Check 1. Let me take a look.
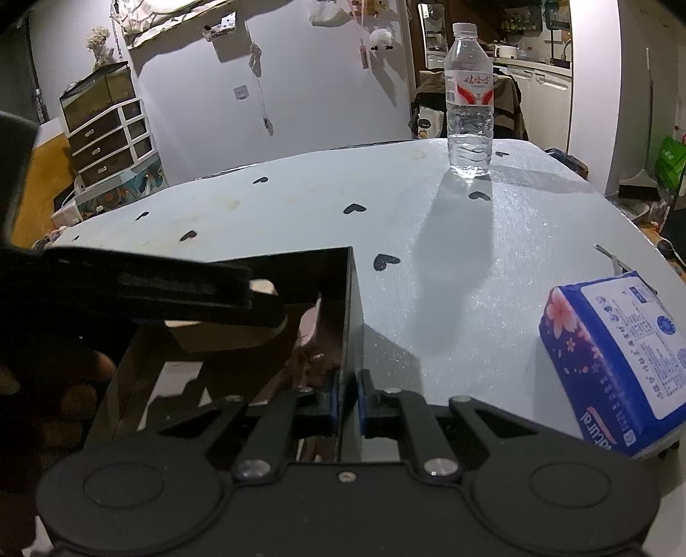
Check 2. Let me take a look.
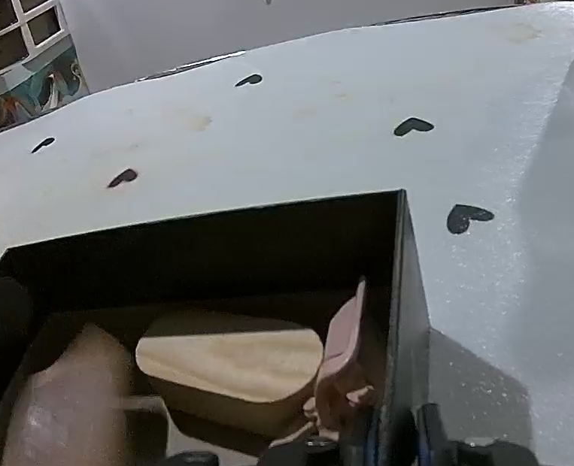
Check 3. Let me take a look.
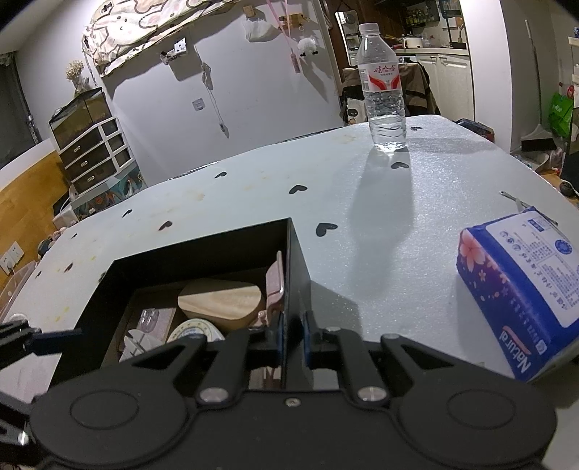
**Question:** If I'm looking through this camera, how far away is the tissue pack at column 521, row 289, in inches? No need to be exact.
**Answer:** 5 inches

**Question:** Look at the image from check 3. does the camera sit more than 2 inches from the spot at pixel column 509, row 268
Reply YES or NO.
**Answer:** YES

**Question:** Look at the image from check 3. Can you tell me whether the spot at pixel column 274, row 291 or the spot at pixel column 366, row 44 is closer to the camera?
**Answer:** The spot at pixel column 274, row 291

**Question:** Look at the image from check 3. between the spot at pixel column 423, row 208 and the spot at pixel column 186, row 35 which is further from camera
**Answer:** The spot at pixel column 186, row 35

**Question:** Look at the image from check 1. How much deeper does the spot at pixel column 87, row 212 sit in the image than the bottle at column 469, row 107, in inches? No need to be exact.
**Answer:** 26 inches

